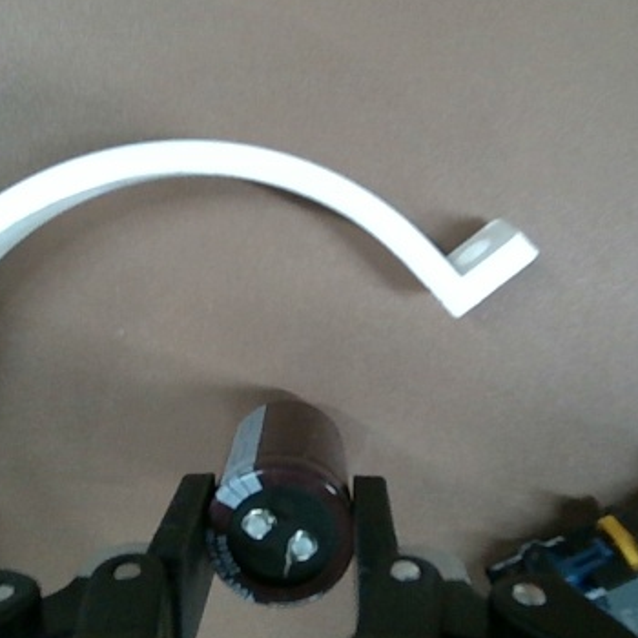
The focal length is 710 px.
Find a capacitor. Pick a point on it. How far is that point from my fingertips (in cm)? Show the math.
Where the fingertips would meet: pixel (282, 543), depth ≈ 16.4 cm
Capacitor: pixel (281, 505), depth ≈ 14.0 cm
Ahead = object depth - fingertip depth = 14.0 - 16.4 = -2.4 cm
Right of the fingertips ≈ 0.1 cm
Down from the fingertips ≈ -1.7 cm
Total distance = √(ahead² + right² + down²) = √((-2.4)² + 0.1² + (-1.7)²) = 2.9 cm
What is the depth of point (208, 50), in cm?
17.5
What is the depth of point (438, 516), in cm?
19.5
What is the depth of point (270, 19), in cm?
17.6
